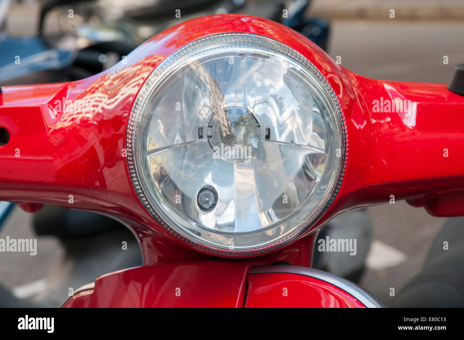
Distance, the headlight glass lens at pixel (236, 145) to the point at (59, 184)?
about 146 mm
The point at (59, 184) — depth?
about 544 mm
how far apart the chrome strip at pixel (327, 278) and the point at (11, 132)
about 275 mm
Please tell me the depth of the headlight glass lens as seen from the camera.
about 517 mm
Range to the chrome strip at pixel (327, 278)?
about 544 mm
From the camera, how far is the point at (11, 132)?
about 545 mm
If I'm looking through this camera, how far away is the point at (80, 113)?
about 542 mm
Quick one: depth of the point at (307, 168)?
about 531 mm
